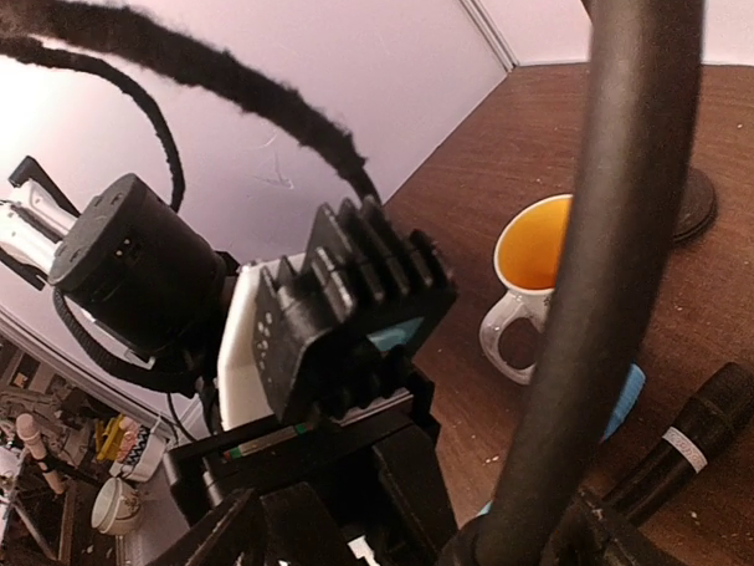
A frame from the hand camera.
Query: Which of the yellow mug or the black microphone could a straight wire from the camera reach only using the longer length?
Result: The yellow mug.
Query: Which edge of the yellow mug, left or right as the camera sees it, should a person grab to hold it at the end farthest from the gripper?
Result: Right.
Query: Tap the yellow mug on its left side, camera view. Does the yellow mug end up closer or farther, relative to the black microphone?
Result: Closer.
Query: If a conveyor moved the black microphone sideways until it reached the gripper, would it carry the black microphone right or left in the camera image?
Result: Left.
